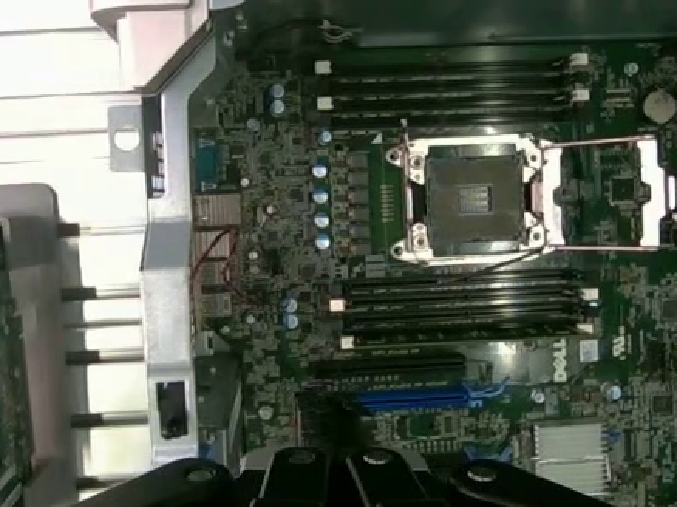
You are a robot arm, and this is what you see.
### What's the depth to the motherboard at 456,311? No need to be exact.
roughly 37 cm

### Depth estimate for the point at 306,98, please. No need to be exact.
roughly 35 cm

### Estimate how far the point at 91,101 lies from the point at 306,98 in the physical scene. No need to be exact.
roughly 13 cm

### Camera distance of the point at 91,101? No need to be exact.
roughly 36 cm

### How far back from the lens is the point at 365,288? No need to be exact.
roughly 36 cm

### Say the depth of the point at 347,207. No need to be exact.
roughly 36 cm

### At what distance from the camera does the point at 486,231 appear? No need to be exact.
roughly 37 cm

